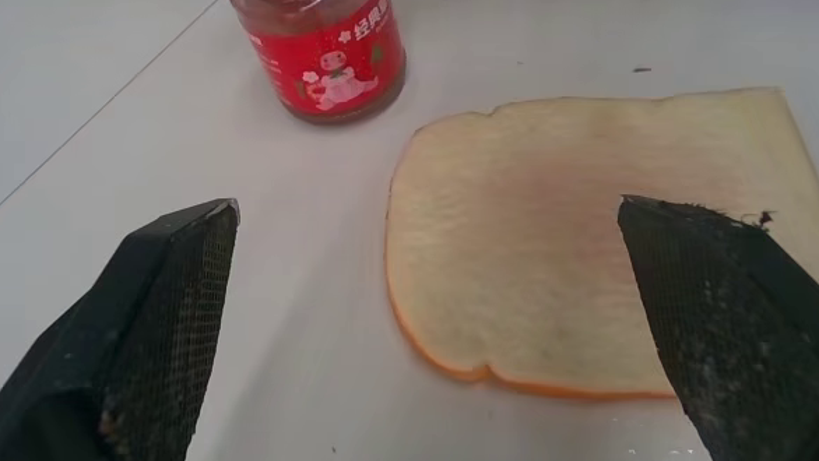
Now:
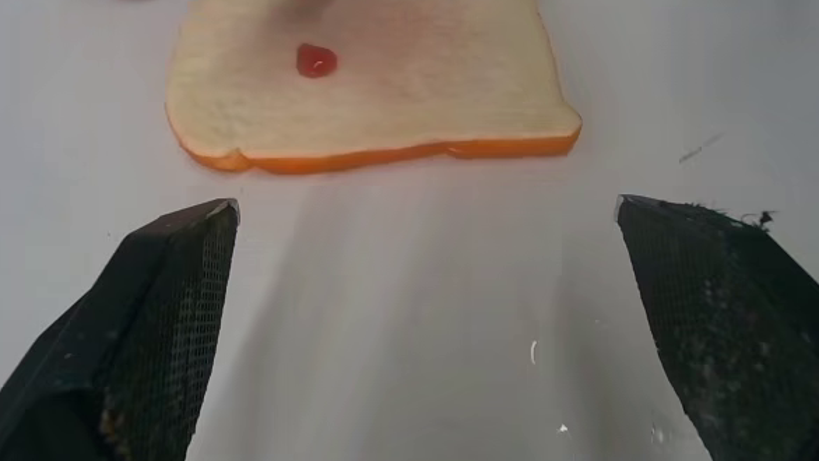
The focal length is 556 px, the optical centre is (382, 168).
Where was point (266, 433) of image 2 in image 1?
out of view
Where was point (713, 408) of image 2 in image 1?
on the gripper
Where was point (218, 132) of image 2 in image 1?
[461, 337]
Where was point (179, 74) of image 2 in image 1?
[399, 250]
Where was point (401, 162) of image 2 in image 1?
hidden
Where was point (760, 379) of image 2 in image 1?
on the gripper
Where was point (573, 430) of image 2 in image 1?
out of view
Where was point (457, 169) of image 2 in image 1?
hidden
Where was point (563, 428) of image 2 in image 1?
out of view
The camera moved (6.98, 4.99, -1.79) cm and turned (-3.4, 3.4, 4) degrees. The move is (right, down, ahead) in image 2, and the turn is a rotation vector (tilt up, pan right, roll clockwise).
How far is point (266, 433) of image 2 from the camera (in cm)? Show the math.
In image 1: out of view, so can't triangulate
Depth ≈ 13.6 cm
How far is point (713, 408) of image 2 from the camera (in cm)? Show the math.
In image 1: it moves with the camera, so can't triangulate
Depth ≈ 7.4 cm
